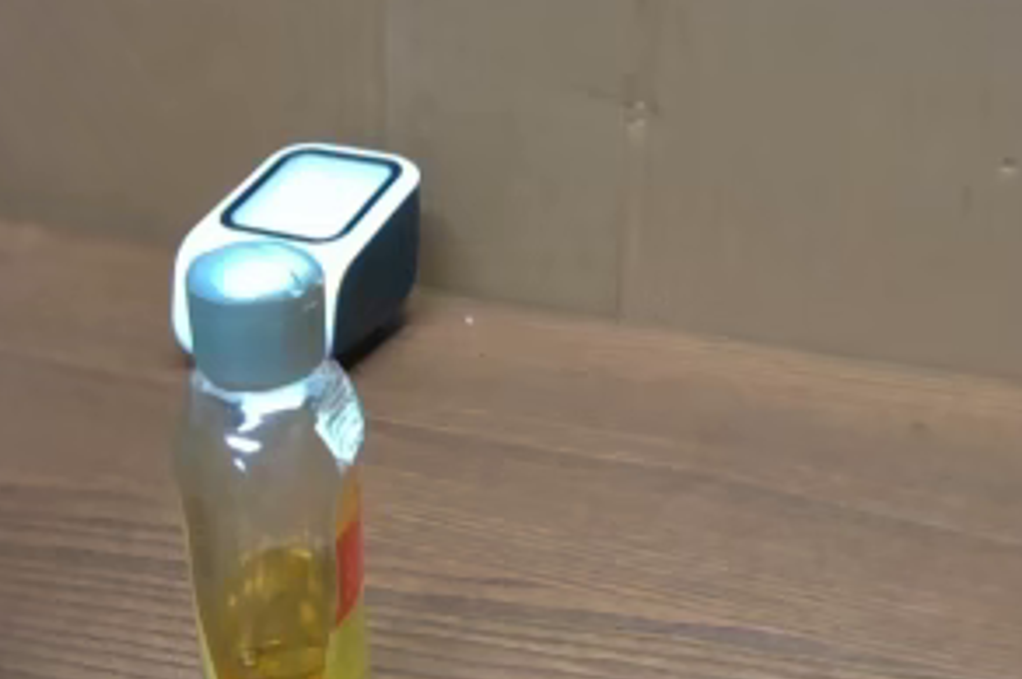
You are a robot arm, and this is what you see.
(1) What's the minimum gripper opening that fits around the silver cap seen at column 253, row 281? I need it in cm.
Solution: 3 cm
(2) I want to know how far the bottle seen at column 271, row 421 is from the camera. I need it in cm.
Solution: 26 cm
(3) What's the depth to the silver cap seen at column 253, row 281? I need it in cm.
Solution: 25 cm
